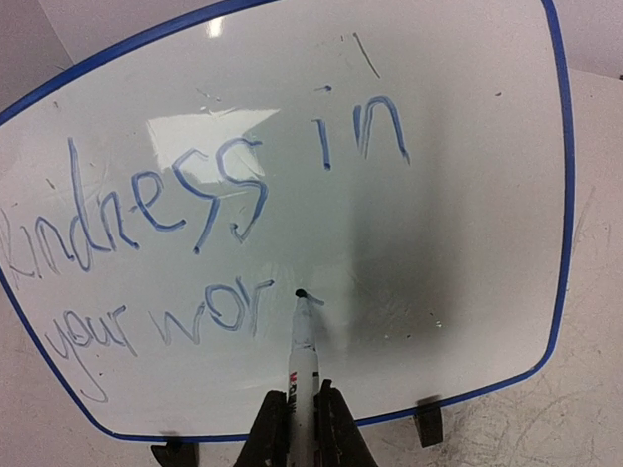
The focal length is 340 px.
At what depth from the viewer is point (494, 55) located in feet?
0.351

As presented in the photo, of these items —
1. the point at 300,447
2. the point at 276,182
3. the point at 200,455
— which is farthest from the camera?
the point at 200,455

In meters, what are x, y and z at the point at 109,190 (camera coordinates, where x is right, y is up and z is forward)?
(-0.083, 0.018, 0.124)

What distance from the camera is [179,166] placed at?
0.122 metres

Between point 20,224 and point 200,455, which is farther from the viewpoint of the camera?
point 200,455

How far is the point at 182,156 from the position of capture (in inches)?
4.74

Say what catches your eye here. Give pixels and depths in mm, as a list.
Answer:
- white marker (305, 351): 109 mm

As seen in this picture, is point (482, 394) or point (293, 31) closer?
point (293, 31)

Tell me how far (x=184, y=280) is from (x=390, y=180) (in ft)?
0.308

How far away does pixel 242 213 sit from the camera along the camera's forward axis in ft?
0.423

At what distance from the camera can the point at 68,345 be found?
0.506ft

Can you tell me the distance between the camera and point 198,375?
0.159 metres

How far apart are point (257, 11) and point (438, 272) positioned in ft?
0.408

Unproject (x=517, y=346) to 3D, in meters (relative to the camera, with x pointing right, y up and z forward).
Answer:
(0.112, -0.061, 0.157)

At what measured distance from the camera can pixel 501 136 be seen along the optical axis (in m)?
0.119

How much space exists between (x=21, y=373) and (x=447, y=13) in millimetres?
435

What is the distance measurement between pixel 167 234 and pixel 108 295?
49 mm

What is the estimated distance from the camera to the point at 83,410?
17.4cm
